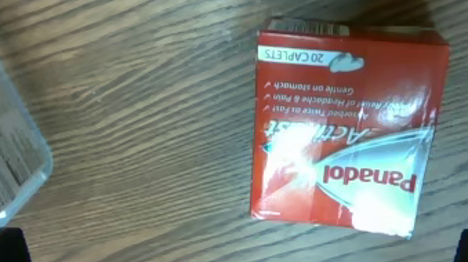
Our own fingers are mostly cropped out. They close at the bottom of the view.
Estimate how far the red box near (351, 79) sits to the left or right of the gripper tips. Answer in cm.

right: 4.0 cm

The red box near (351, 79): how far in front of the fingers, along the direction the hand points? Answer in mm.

71 mm

